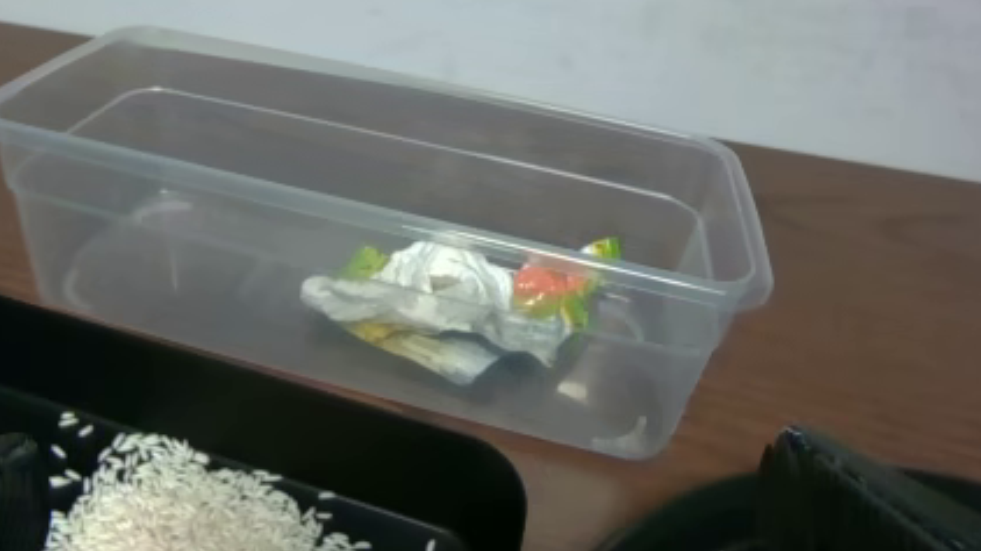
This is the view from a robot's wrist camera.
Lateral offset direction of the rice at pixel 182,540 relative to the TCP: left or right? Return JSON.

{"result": "left"}

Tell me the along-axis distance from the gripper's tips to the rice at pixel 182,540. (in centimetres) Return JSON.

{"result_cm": 11.4}

